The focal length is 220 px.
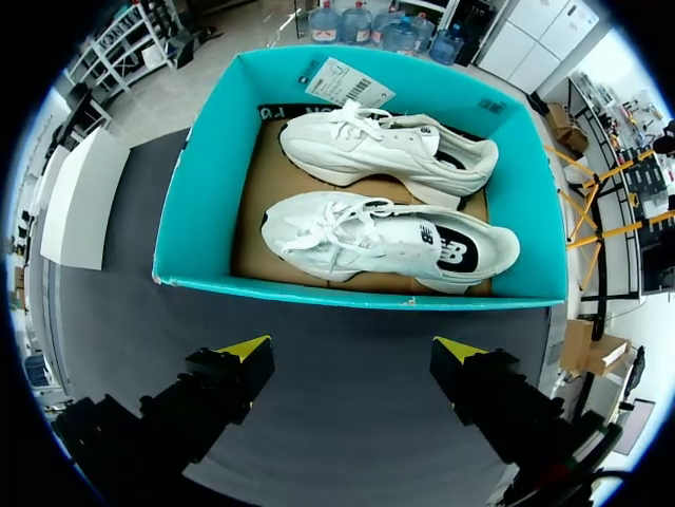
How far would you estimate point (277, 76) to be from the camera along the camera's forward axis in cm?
21.1

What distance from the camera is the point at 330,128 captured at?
23.8 cm

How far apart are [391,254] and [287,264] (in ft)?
0.49

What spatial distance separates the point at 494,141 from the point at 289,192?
346 mm

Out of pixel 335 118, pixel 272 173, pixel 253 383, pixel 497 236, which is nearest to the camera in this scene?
pixel 253 383

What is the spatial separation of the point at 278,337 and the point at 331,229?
175 millimetres

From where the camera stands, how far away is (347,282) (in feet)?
0.94

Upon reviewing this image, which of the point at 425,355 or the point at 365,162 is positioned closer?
the point at 365,162

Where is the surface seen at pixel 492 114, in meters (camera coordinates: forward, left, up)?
(0.235, -0.212, 0.223)

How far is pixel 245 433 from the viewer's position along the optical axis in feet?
0.81

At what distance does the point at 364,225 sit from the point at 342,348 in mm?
169

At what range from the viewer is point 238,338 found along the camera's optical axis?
0.886ft

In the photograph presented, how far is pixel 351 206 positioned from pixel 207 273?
17.7 centimetres

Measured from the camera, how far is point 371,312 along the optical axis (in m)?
0.29

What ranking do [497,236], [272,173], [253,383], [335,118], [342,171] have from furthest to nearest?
1. [272,173]
2. [342,171]
3. [335,118]
4. [497,236]
5. [253,383]

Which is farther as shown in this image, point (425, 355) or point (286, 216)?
point (425, 355)

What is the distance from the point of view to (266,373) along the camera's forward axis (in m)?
0.09

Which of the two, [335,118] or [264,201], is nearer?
[335,118]

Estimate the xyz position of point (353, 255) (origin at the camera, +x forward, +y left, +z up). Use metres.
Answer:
(0.212, 0.000, 0.005)

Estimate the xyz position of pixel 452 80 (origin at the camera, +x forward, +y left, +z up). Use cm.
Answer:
(19.8, -13.1, 23.6)

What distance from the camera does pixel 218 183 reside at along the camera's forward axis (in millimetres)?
216

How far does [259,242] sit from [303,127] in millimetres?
166

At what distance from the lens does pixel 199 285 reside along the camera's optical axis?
0.13 metres
